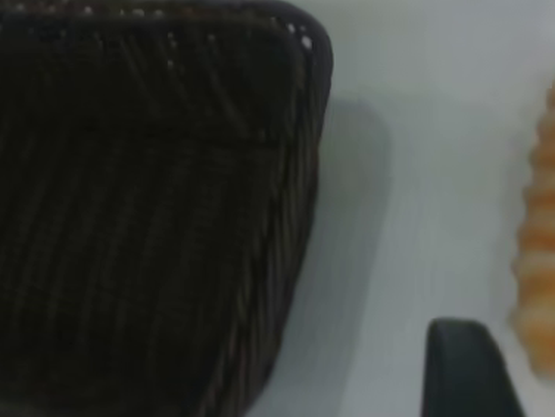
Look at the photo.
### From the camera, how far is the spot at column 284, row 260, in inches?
14 inches

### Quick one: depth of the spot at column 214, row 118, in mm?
457 millimetres

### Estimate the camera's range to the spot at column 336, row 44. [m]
0.49 metres

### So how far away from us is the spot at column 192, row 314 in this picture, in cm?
44 centimetres

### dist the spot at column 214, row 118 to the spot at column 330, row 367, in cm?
14 centimetres

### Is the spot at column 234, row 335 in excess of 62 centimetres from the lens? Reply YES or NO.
NO

